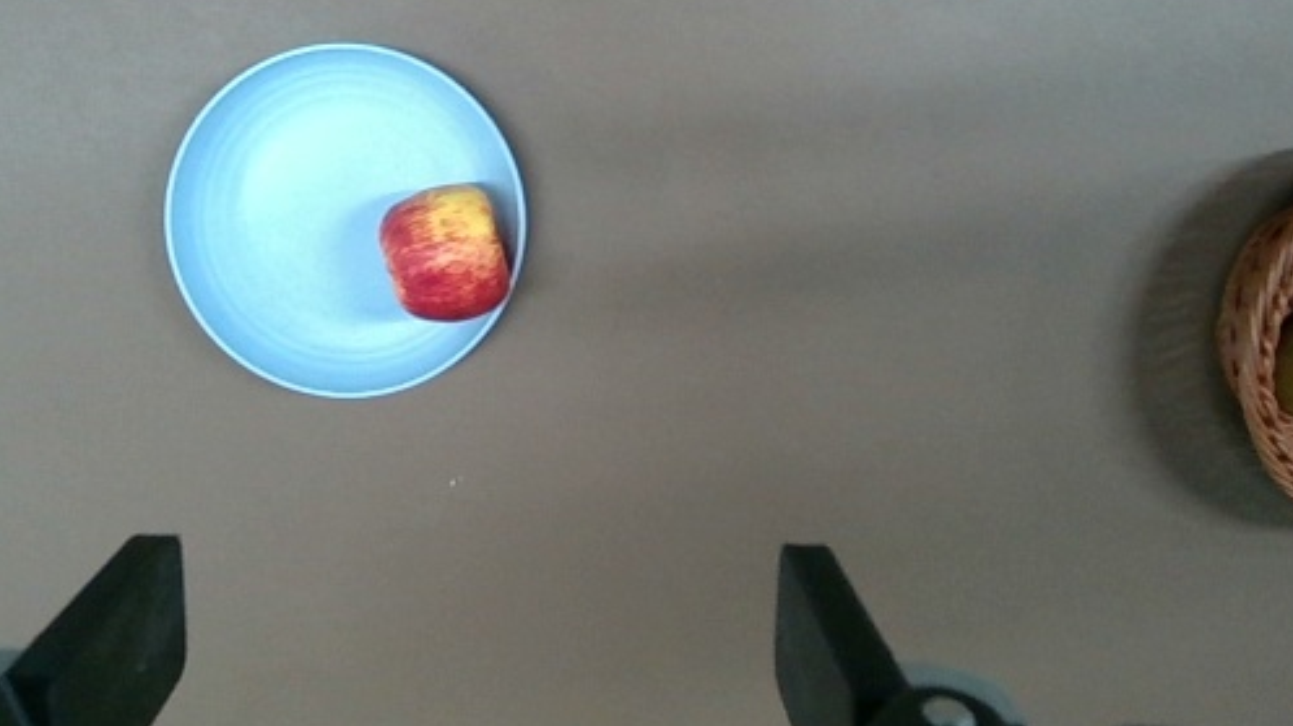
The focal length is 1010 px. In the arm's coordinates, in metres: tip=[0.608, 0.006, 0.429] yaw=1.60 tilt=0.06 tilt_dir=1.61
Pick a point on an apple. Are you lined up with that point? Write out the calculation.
Apple: at (443, 251)
Going straight down, the gripper lands at: (483, 283)
Gap right in the image ≈ -0.019 m
Gap up in the image ≈ 0.019 m
Image right, in the arm's axes = (cos(yaw), sin(yaw)) = (cos(1.60), sin(1.60)) = (-0.029, 1.000)
Image up, in the arm's axes = (-sin(yaw), cos(yaw)) = (-1.000, -0.029)
Move = gap right × image right + gap up × image up = -0.019 × (-0.029, 1.000) + 0.019 × (-1.000, -0.029) = (-0.018, -0.020) m
Goal = tip + move = (0.608, 0.006) + (-0.018, -0.020) = (0.590, -0.014) m
Distance to move = √((-0.018)² + (-0.020)²) = 0.027 m
Lined up (within 0.02 m)? 0.027 ≥ 0.02, so no
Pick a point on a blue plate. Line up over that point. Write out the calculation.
Blue plate: at (292, 165)
Going straight down, the gripper lands at: (483, 283)
Gap right in the image ≈ -0.106 m
Gap up in the image ≈ 0.062 m
Image right, in the arm's axes = (cos(yaw), sin(yaw)) = (cos(1.60), sin(1.60)) = (-0.029, 1.000)
Image up, in the arm's axes = (-sin(yaw), cos(yaw)) = (-1.000, -0.029)
Move = gap right × image right + gap up × image up = -0.106 × (-0.029, 1.000) + 0.062 × (-1.000, -0.029) = (-0.059, -0.108) m
Goal = tip + move = (0.608, 0.006) + (-0.059, -0.108) = (0.549, -0.102) m
Distance to move = √((-0.059)² + (-0.108)²) = 0.123 m
Already lined up (within 0.02 m)? 0.123 ≥ 0.02, so no
